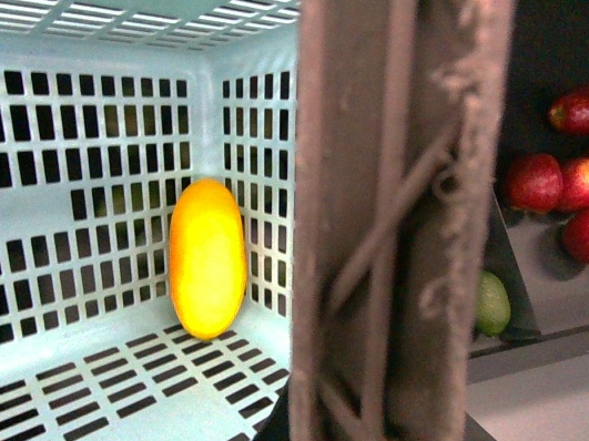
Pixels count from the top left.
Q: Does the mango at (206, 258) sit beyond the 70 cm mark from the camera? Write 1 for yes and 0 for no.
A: 0
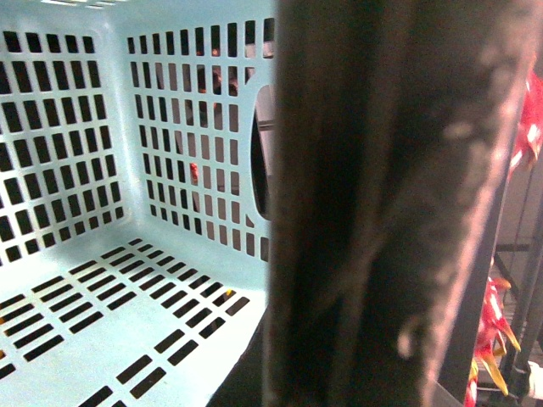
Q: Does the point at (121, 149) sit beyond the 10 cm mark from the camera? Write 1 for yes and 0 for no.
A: 1
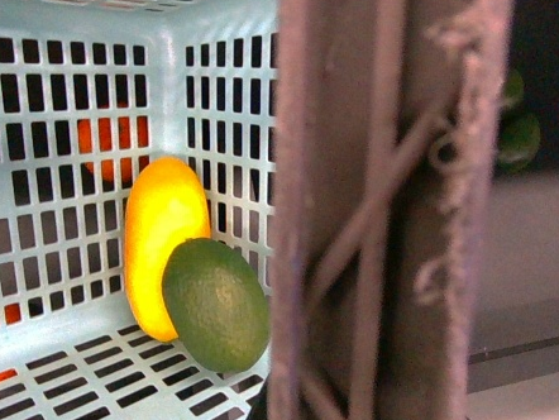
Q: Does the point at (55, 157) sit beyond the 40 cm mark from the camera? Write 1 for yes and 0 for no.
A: 0
